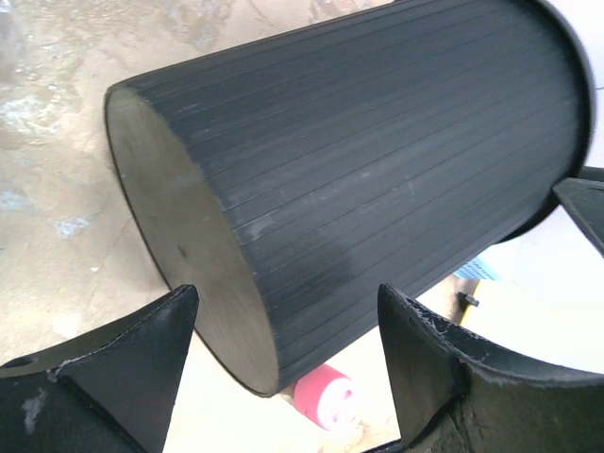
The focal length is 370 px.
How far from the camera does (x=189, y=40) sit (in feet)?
0.94

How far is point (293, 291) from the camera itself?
0.15 metres

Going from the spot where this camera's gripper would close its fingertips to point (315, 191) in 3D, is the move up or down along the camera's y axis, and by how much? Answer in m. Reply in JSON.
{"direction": "up", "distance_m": 0.040}

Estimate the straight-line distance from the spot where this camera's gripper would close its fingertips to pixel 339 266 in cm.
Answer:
2.6

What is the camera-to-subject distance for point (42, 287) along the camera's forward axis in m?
0.24

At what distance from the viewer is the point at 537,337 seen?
0.70 metres

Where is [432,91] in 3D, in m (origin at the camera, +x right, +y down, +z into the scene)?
(0.063, -0.069, 0.182)

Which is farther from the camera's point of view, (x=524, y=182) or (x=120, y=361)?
(x=524, y=182)

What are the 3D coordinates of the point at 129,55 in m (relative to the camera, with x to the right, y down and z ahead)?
(-0.126, -0.125, 0.259)

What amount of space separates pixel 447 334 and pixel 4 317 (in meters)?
0.27

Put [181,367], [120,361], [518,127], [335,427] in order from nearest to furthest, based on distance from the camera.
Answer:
[120,361] → [181,367] → [518,127] → [335,427]

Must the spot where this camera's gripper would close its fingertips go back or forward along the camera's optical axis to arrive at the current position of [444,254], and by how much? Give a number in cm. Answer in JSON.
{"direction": "forward", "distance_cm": 5.0}

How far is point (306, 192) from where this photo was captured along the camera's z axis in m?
0.15

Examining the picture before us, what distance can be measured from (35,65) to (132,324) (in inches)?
8.48

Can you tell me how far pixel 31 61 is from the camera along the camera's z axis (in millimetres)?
222

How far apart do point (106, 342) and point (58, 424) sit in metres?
0.02

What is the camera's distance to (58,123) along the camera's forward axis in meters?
0.23

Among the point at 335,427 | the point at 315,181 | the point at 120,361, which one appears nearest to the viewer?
the point at 120,361

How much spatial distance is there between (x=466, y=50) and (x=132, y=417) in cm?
22.5

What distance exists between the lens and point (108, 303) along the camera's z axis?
270 mm

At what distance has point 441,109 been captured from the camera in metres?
0.18

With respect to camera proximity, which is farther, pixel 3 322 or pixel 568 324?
pixel 568 324

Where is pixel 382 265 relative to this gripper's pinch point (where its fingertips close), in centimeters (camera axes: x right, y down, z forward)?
(4.4, -0.8, 2.4)

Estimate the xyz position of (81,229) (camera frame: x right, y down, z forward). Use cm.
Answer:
(-15.6, 0.0, 25.2)

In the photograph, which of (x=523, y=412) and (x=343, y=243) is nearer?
(x=523, y=412)

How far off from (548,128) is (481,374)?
0.23 metres

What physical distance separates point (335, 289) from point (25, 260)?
0.674 ft
